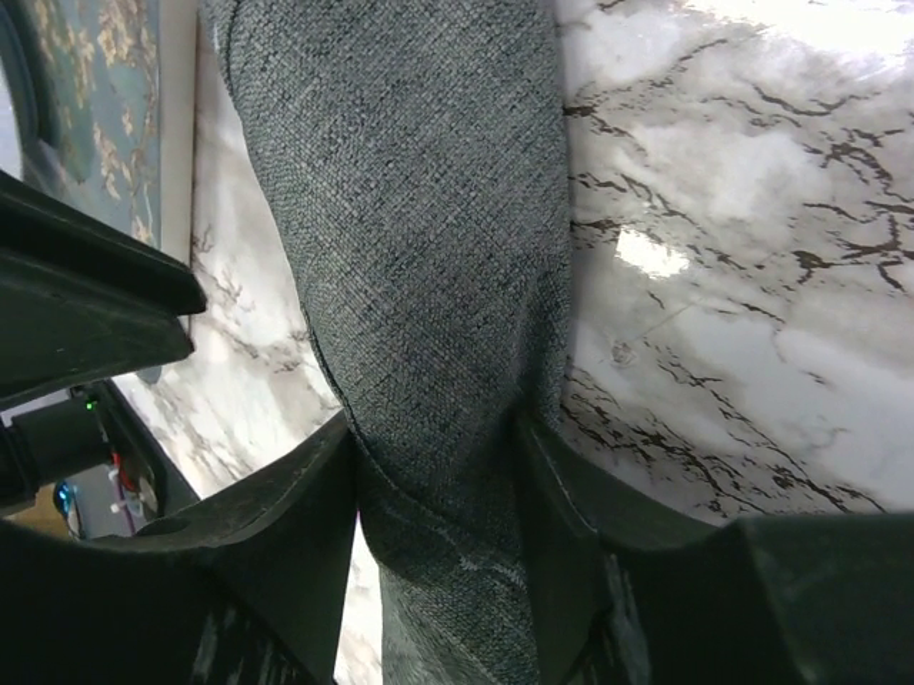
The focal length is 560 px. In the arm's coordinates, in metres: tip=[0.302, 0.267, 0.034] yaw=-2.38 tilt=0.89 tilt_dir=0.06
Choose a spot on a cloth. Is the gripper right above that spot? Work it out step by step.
Cloth: pixel (404, 134)
Where the gripper would land: (437, 419)
Offset right in the picture: about 0.007 m (measured parallel to the ground, though from here the point appears left of the landing spot)
Offset up in the picture: about 0.071 m
Picture right, in the arm's axes = (cos(yaw), sin(yaw)) = (cos(-2.38), sin(-2.38)) = (-0.724, -0.690)
Picture up, in the arm's axes = (-sin(yaw), cos(yaw)) = (0.690, -0.724)
Move = offset right * picture right + offset up * picture up = 0.007 * (-0.724, -0.690) + 0.071 * (0.690, -0.724) = (0.044, -0.056) m
Target = tip + move = (0.302, 0.267) + (0.044, -0.056) = (0.346, 0.211) m
Distance to move = sqrt(0.044^2 + (-0.056)^2) = 0.071 m
Lined up (within 0.02 m)? 0.071 >= 0.02, so no
